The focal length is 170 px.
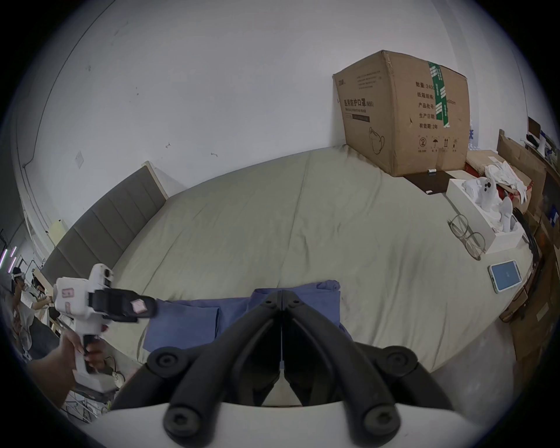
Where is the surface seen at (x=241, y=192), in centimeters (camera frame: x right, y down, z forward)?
(-18.5, -15.3, 76.7)

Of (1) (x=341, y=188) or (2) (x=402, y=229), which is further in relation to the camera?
(1) (x=341, y=188)

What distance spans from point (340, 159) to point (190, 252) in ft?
2.681

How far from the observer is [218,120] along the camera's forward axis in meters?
0.921

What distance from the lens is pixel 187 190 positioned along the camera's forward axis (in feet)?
3.799

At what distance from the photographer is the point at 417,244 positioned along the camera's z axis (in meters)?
0.302

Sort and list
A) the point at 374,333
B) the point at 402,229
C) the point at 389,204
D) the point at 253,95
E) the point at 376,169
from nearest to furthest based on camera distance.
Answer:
the point at 374,333 < the point at 402,229 < the point at 389,204 < the point at 376,169 < the point at 253,95

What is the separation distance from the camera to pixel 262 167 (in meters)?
1.002

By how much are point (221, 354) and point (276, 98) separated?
1.160 metres

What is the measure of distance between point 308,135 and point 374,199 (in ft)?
2.468

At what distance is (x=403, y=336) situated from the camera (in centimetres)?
18.1

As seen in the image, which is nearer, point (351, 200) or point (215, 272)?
point (215, 272)

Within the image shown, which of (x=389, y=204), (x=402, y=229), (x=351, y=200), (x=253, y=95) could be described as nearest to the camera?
(x=402, y=229)

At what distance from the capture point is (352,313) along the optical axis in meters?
0.246

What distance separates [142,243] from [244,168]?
0.812 metres

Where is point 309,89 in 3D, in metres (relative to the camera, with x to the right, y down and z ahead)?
(0.183, -0.847, 0.805)

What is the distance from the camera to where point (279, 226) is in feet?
1.588

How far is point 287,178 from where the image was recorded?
29.46 inches

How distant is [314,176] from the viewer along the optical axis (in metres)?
0.698

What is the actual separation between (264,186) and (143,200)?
96.7cm

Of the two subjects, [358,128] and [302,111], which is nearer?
[358,128]

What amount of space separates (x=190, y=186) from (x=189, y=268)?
39.66 inches

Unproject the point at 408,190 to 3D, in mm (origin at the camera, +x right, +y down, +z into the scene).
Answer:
(446, -116, 457)
